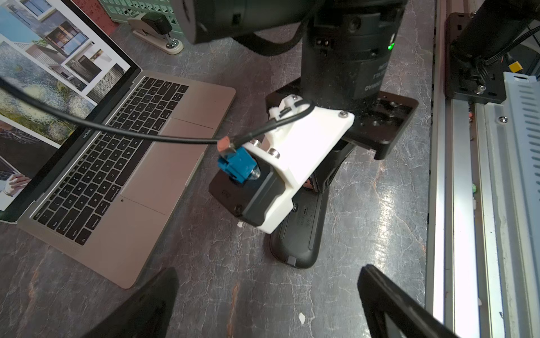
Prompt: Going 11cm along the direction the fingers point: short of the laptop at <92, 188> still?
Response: yes

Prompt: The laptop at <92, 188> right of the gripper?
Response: no

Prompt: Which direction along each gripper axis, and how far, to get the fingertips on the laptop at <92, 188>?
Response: left 26.0cm, then down 6.5cm, then forward 17.5cm

